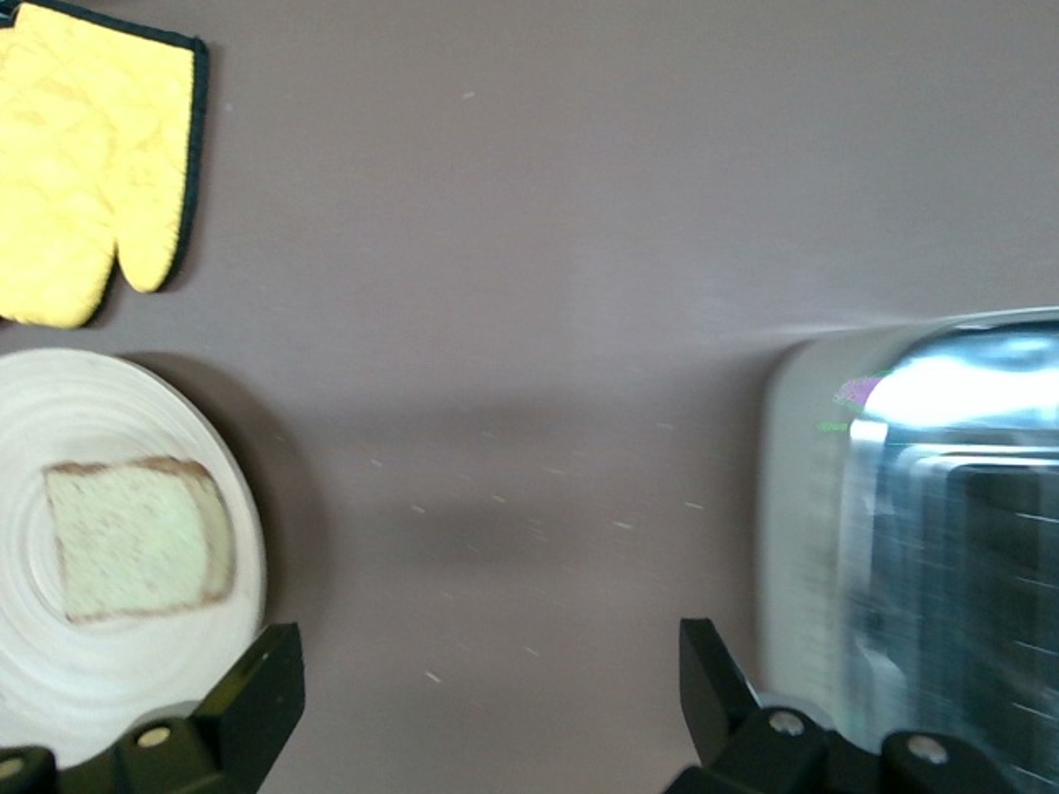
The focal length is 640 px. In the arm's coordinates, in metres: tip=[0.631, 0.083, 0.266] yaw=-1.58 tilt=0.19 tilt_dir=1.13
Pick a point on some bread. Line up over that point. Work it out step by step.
Bread: pixel (141, 525)
Spot straight below the gripper: (583, 473)
Error right in the image ≈ -0.314 m
Error up in the image ≈ -0.036 m
Image right, in the arm's axes = (cos(yaw), sin(yaw)) = (cos(-1.58), sin(-1.58)) = (-0.009, -1.000)
Image up, in the arm's axes = (-sin(yaw), cos(yaw)) = (1.000, -0.009)
Move = error right · image right + error up · image up = -0.314 · (-0.009, -1.000) + (-0.036) · (1.000, -0.009) = (-0.033, 0.314) m
New position = tip + move = (0.631, 0.083) + (-0.033, 0.314) = (0.598, 0.397) m
Length of the move = √((-0.033)² + 0.314²) = 0.316 m
Lined up before moving (within 0.02 m)? 0.316 ≥ 0.02, so no
